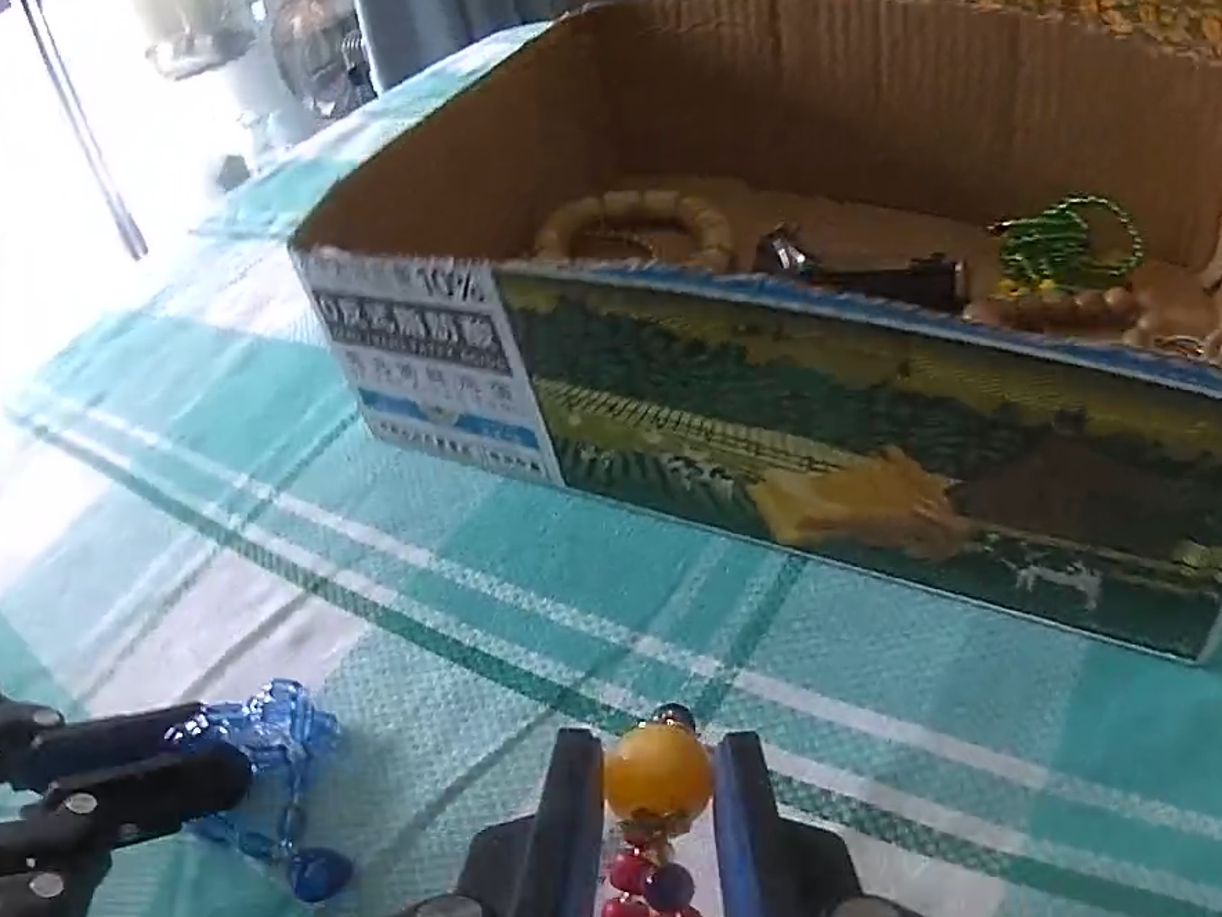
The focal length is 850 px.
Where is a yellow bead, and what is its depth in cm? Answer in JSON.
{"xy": [655, 766], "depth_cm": 11.7}
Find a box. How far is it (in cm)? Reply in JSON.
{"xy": [1078, 486], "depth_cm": 16.1}
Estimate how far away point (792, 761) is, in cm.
18.5
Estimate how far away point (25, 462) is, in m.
0.33
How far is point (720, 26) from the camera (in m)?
0.31
